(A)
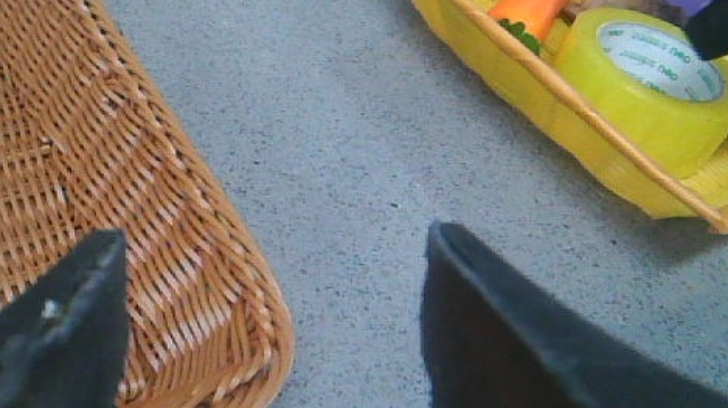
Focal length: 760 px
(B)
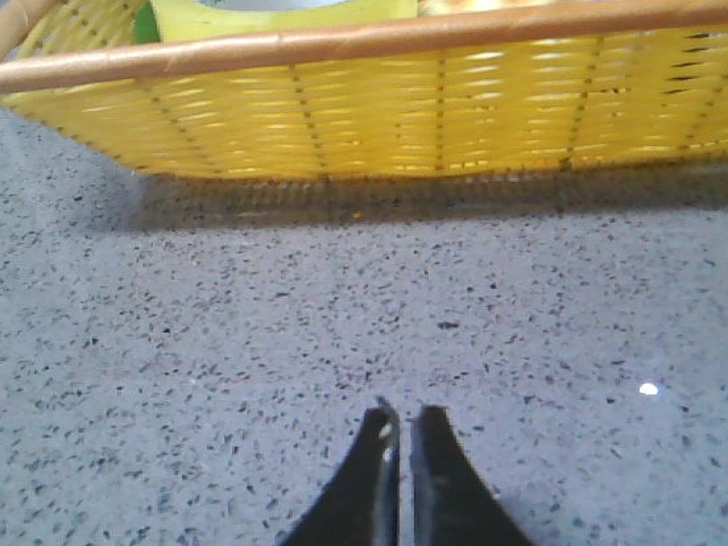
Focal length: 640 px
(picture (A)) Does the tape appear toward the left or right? right
